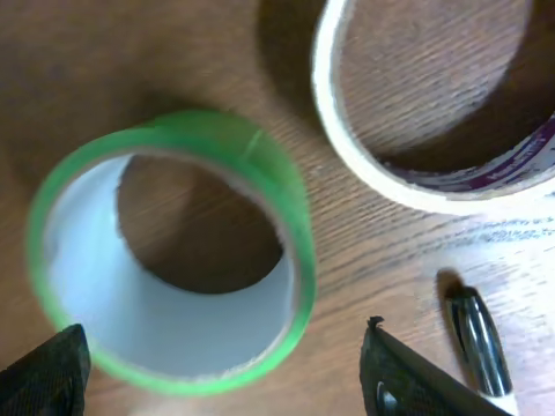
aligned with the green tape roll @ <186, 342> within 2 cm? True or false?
false
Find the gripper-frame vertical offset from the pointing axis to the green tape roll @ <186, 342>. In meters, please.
0.035 m down
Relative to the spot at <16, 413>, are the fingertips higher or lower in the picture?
higher
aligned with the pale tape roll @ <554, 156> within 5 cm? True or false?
false
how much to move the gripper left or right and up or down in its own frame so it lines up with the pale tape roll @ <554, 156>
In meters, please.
0.098 m right / 0.039 m up
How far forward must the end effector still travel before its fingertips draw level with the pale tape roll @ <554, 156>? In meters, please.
0.036 m
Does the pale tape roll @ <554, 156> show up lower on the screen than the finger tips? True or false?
false
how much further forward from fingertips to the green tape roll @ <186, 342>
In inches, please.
1.4 in
